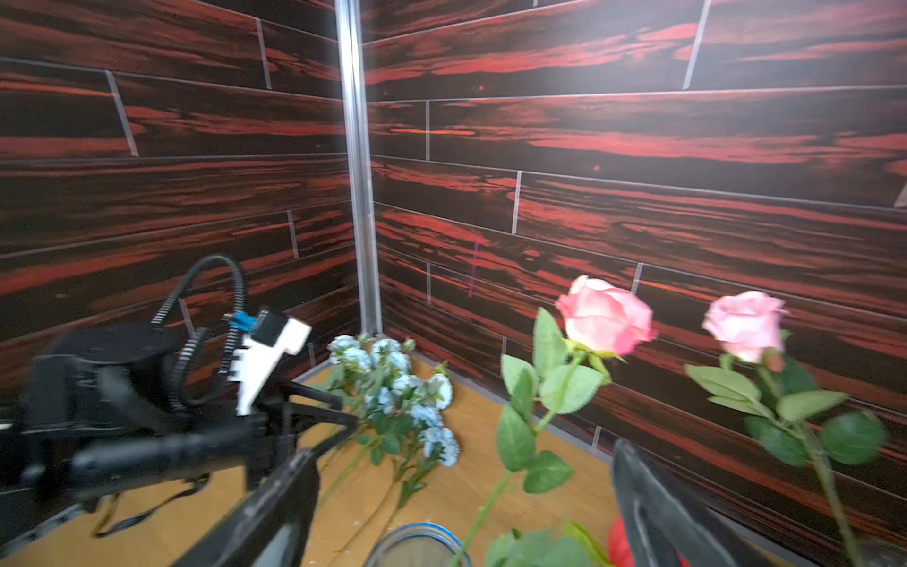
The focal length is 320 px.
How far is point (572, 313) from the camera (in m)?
0.268
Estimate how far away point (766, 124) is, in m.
0.382
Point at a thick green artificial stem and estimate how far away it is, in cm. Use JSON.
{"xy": [814, 447], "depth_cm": 29.1}
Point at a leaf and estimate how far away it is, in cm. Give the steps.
Position in the image: (549, 473)
Edges: (531, 493), (561, 458)
Size in the image = sqrt((561 - 531)^2 + (493 - 458)^2) = 46 px
True size ≈ 3.7 cm
Distance = focal length * true size / size in the image = 320 * 3.7 / 46 = 25.7 cm
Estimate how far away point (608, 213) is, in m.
0.515
